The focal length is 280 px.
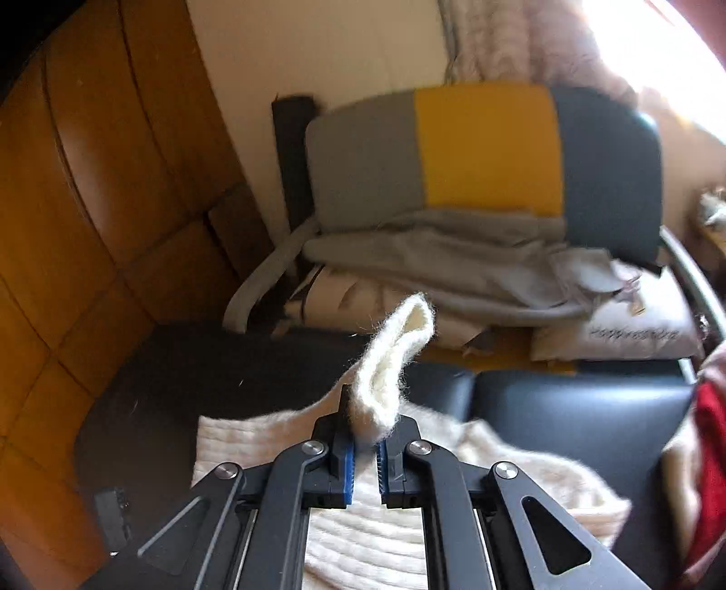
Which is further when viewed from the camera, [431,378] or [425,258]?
[425,258]

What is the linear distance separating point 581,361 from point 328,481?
613mm

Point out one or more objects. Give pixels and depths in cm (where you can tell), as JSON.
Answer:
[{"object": "sweater", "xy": [363, 536], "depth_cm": 21.0}, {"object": "pillow", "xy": [631, 336]}, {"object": "wooden wall", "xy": [91, 204]}]

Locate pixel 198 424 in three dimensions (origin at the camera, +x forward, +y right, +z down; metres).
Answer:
(0.376, -0.271, 0.178)

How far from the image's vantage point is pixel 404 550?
0.19 metres

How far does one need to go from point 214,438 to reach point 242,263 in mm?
1062

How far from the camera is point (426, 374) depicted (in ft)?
1.17

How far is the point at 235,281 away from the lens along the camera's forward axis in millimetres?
1210

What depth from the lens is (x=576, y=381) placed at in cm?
27.7

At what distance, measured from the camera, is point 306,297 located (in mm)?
707

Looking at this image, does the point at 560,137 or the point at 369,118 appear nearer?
the point at 560,137

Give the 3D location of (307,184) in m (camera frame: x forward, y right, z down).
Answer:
(0.891, -0.193, -0.464)

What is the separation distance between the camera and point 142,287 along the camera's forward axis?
0.79m

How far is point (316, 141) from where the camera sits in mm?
769

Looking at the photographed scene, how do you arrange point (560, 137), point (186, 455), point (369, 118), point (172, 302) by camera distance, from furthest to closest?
point (172, 302) > point (369, 118) > point (560, 137) > point (186, 455)

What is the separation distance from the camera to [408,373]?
366mm

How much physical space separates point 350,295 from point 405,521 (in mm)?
518

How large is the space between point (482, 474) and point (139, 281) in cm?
112.4
